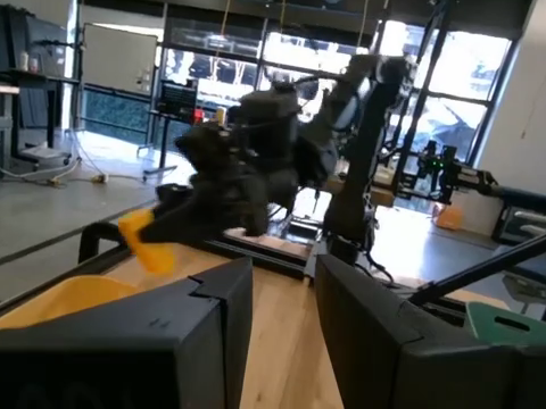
The z-distance from the camera to the spot at (36, 166) is 11.5 feet.
The camera is separated from the spot at (510, 194) by 14.1 feet.
The segment joining the spot at (255, 205) and the spot at (36, 166) has a length of 12.9 feet.
Checking the spot at (255, 205) against the spot at (2, 153), the farther from the camera turns out to be the spot at (2, 153).
Measured from the camera, the spot at (131, 201) sits behind the spot at (353, 328) by 10.7 feet.
